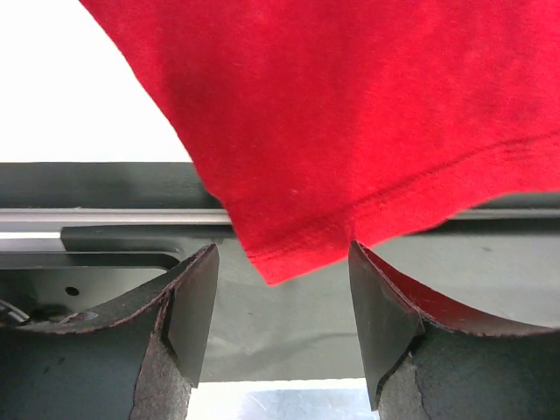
Of the red t-shirt at 289,254 and the spot at 352,402, the one in front from the camera's view is the red t-shirt at 289,254.
Between the red t-shirt at 289,254 and the spot at 264,344, the distance is 7.1 centimeters.
The estimated distance from the spot at 352,402 to the spot at 490,86 is 21.6 centimeters.
A string stretched from the spot at 249,399 to the spot at 409,405 would measure 18.1 centimeters.
In this image, the depth of the spot at 249,399 is roughly 23.0 centimeters.
The spot at 88,407 has a depth from the camera of 5.8 centimeters.
Of the spot at 490,86 and the spot at 264,344, the one in front from the camera's view is the spot at 490,86.
